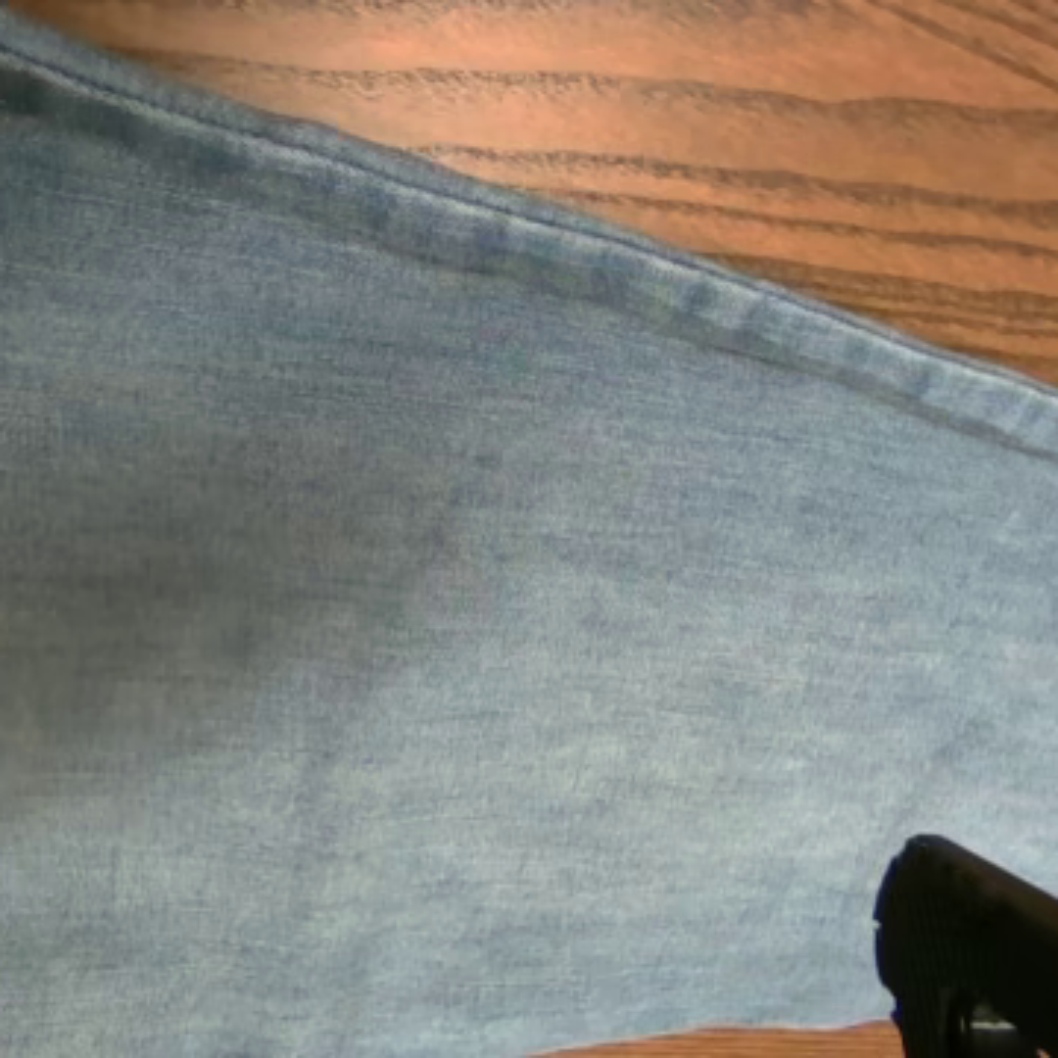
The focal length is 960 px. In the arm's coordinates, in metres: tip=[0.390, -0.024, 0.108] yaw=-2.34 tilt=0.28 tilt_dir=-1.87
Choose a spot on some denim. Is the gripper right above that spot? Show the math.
Denim: pixel (154, 486)
Spot straight below the gripper: (292, 516)
Offset right in the image ≈ -0.027 m
Offset up in the image ≈ 0.008 m
Image right, in the arm's axes = (cos(yaw), sin(yaw)) = (cos(-2.34), sin(-2.34)) = (-0.696, -0.718)
Image up, in the arm's axes = (-sin(yaw), cos(yaw)) = (0.718, -0.696)
Move = offset right × image right + offset up × image up = -0.027 × (-0.696, -0.718) + 0.008 × (0.718, -0.696) = (0.025, 0.014) m
New position = tip + move = (0.390, -0.024) + (0.025, 0.014) = (0.415, -0.010) m
Length of the move = √(0.025² + 0.014²) = 0.029 m
Lined up (within 0.02 m)? 0.029 ≥ 0.02, so no
